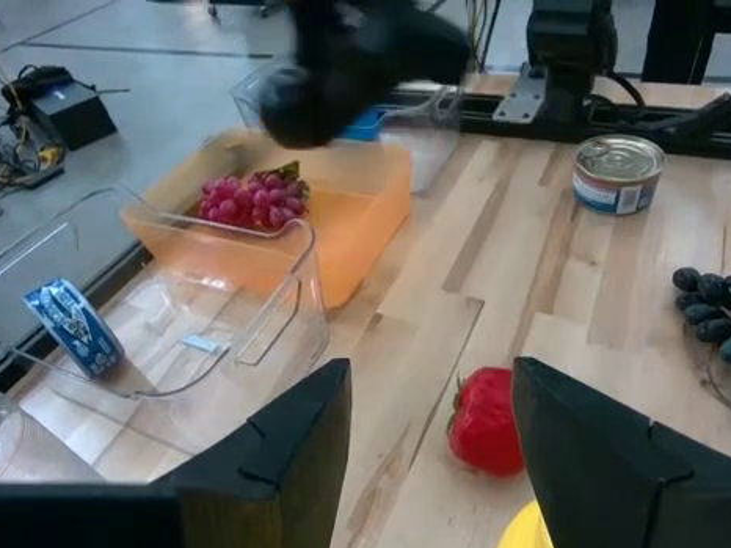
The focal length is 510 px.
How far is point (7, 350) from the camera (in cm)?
44.7
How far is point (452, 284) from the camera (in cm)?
46.9
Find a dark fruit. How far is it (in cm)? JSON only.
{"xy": [686, 277], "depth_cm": 40.6}
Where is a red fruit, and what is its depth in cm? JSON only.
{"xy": [483, 440], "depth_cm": 30.7}
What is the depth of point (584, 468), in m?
0.076
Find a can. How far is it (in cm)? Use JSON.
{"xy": [620, 159], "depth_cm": 50.6}
